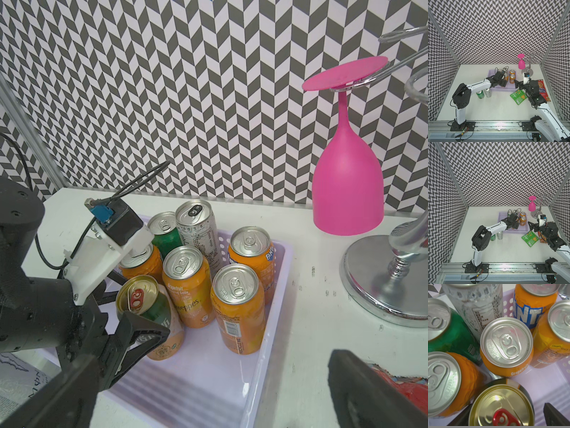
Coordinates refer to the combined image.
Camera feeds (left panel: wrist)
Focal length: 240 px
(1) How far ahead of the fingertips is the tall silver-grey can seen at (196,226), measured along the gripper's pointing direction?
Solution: Roughly 9.1 in.
